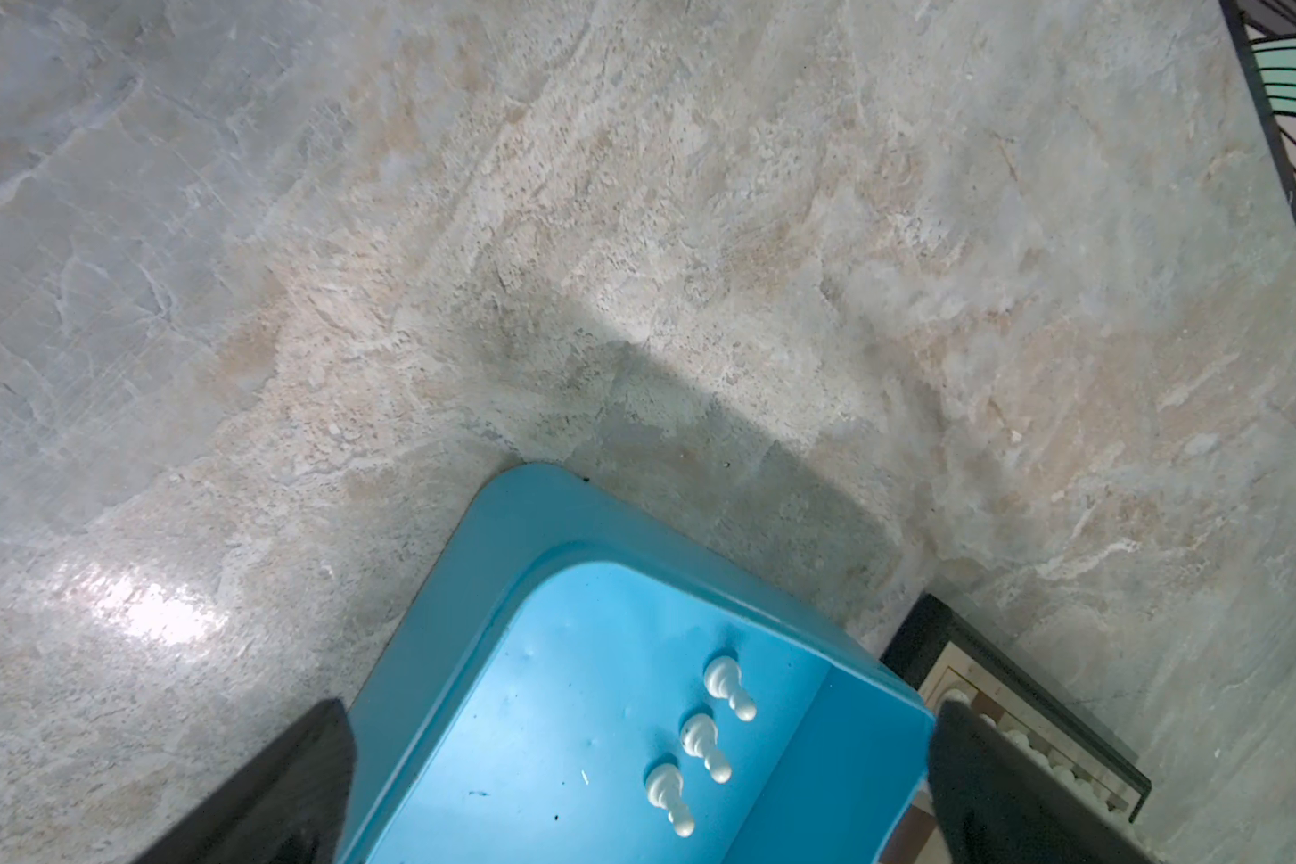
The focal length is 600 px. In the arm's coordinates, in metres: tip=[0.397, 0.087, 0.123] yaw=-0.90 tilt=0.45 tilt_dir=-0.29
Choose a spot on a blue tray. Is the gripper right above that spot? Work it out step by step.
Blue tray: pixel (536, 687)
Spot straight below the gripper: (540, 551)
Offset right in the image ≈ 0.009 m
Offset up in the image ≈ -0.076 m
Image right, in the arm's axes = (cos(yaw), sin(yaw)) = (cos(-0.90), sin(-0.90)) = (0.622, -0.783)
Image up, in the arm's axes = (-sin(yaw), cos(yaw)) = (0.783, 0.622)
Move = offset right · image right + offset up · image up = 0.009 · (0.622, -0.783) + (-0.076) · (0.783, 0.622) = (-0.054, -0.054) m
New position = tip + move = (0.397, 0.087) + (-0.054, -0.054) = (0.343, 0.033) m
Length of the move = √((-0.054)² + (-0.054)²) = 0.076 m
Lined up (within 0.02 m)? 0.076 ≥ 0.02, so no
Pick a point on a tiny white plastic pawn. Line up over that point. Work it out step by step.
Tiny white plastic pawn: pixel (666, 779)
Spot straight below the gripper: (540, 551)
Offset right in the image ≈ 0.059 m
Offset up in the image ≈ -0.127 m
Image right, in the arm's axes = (cos(yaw), sin(yaw)) = (cos(-0.90), sin(-0.90)) = (0.622, -0.783)
Image up, in the arm's axes = (-sin(yaw), cos(yaw)) = (0.783, 0.622)
Move = offset right · image right + offset up · image up = 0.059 · (0.622, -0.783) + (-0.127) · (0.783, 0.622) = (-0.063, -0.125) m
New position = tip + move = (0.397, 0.087) + (-0.063, -0.125) = (0.334, -0.038) m
Length of the move = √((-0.063)² + (-0.125)²) = 0.140 m
Lined up already (within 0.02 m)? 0.140 ≥ 0.02, so no
